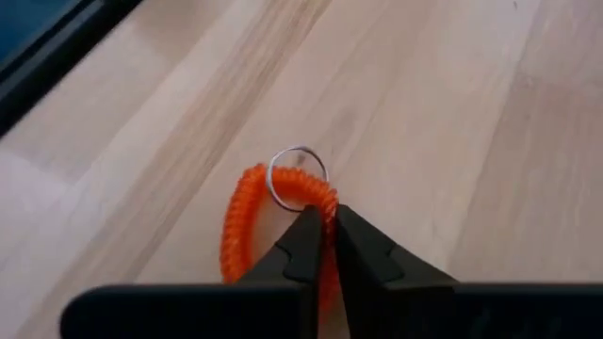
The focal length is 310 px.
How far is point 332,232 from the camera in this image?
10.2 centimetres

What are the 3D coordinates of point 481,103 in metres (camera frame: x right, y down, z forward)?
(0.078, -0.028, 0.130)

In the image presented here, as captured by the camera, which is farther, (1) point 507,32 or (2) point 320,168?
(1) point 507,32

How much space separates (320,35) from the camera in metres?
0.149

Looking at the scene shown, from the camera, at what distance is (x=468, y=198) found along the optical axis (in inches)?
4.50

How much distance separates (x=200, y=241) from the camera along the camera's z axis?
112mm

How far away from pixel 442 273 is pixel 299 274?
29mm

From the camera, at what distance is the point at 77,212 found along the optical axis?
0.118 m

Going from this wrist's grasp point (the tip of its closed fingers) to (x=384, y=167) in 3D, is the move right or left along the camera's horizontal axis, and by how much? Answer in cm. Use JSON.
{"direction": "right", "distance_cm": 2.3}

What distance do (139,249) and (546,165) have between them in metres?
0.158

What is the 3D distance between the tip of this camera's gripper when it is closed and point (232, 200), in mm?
36

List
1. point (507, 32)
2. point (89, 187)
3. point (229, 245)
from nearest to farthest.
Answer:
point (229, 245)
point (89, 187)
point (507, 32)

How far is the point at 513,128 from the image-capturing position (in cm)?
12.5

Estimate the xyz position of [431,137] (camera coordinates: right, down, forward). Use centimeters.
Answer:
(5.3, -1.3, 12.5)

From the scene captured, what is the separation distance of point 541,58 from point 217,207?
6.17 inches

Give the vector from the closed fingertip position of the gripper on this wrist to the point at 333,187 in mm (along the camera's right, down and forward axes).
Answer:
(2, -11, 9)

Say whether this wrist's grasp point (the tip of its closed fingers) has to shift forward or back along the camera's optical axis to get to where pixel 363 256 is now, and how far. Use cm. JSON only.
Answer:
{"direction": "back", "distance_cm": 3.9}

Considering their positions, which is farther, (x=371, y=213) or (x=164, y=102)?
(x=164, y=102)

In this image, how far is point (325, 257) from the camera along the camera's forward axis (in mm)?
102

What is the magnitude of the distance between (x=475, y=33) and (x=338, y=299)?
0.136 metres

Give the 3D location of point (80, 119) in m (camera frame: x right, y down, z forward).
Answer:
(-0.098, -0.022, 0.135)

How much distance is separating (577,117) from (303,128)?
0.113 metres

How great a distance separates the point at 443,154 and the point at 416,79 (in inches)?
1.47

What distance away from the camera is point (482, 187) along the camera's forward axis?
116 millimetres

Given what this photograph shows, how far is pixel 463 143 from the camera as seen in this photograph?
0.123 m

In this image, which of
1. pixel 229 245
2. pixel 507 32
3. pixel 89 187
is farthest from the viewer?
pixel 507 32
